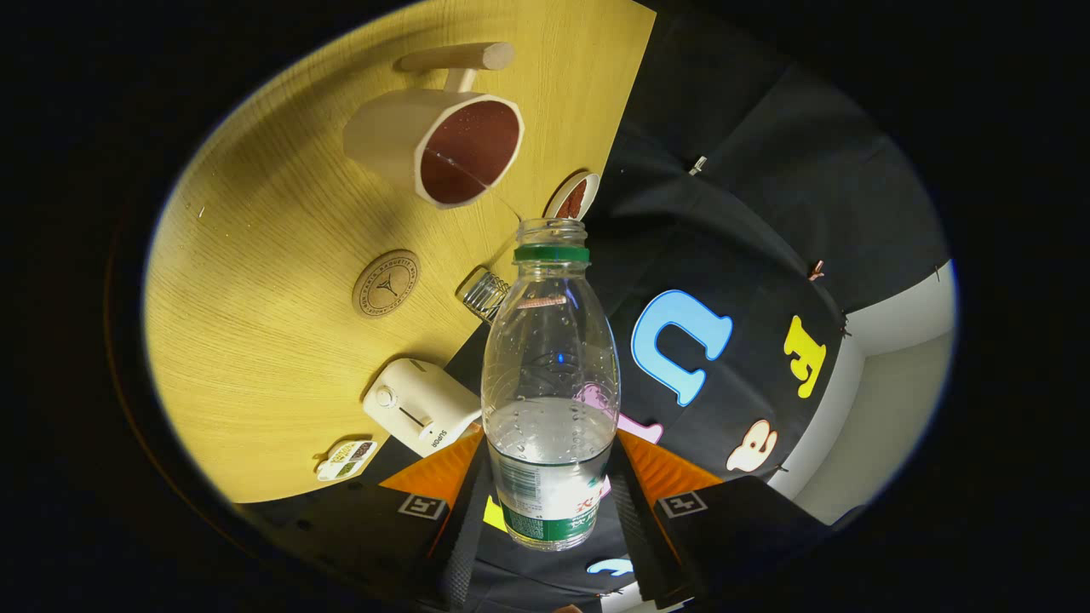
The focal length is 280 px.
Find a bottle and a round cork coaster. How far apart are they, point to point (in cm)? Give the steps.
Bottle: pixel (550, 377), depth: about 9.7 cm
Round cork coaster: pixel (384, 283), depth: about 25.4 cm
Gap in the image plane: about 18.6 cm
Depth gap = 25.4 - 9.7 = 15.7 cm
Straight-line distance = sqrt(gap in the image plane^2 + depth gap^2) = sqrt(18.6^2 + 15.7^2) = 24.3 cm
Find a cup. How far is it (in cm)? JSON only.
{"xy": [471, 124], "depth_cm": 13.8}
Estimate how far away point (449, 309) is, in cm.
42.0
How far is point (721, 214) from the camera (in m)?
0.834
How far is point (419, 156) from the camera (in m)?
0.094
